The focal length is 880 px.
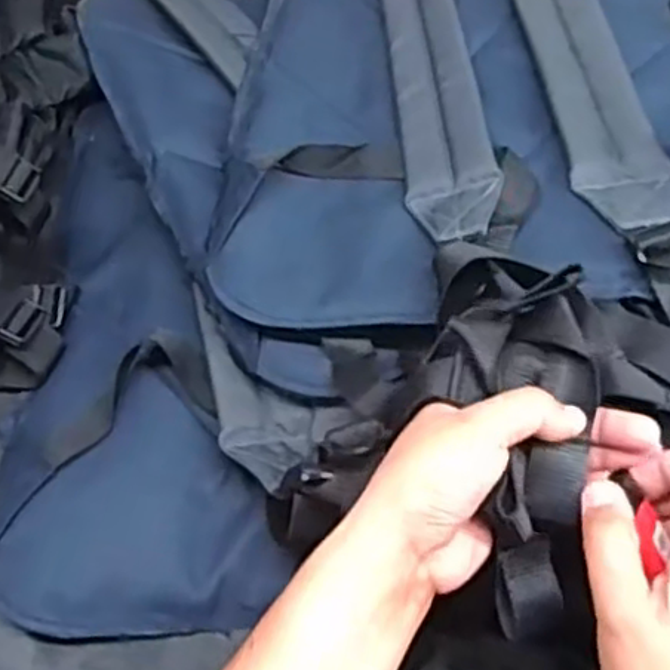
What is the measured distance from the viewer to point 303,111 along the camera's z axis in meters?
0.58

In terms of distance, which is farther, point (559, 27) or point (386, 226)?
point (559, 27)

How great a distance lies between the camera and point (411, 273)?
0.49m

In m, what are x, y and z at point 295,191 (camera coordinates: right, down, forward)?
(-0.024, -0.091, 0.540)

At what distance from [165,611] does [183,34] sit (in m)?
0.42

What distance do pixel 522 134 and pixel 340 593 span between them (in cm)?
31.4

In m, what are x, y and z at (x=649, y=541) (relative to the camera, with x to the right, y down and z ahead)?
(0.132, 0.084, 0.384)

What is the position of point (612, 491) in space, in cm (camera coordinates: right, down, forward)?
(11.4, 6.2, 37.5)

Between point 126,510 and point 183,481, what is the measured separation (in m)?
0.04

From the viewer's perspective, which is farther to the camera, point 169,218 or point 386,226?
point 169,218

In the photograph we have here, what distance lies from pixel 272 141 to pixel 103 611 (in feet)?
0.97

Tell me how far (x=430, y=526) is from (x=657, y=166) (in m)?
0.27

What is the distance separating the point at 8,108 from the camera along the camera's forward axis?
1.960 feet

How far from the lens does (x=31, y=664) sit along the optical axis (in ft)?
1.62

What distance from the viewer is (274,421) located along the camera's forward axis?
1.722 ft

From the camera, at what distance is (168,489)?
522 millimetres

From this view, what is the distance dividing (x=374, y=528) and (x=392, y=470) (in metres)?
0.03

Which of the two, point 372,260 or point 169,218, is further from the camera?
point 169,218

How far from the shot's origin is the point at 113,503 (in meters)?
0.51

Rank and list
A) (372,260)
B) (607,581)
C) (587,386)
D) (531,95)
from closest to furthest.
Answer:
(607,581), (587,386), (372,260), (531,95)

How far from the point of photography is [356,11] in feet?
2.09

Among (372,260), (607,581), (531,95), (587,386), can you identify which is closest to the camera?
(607,581)

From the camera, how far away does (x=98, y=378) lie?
55.1cm
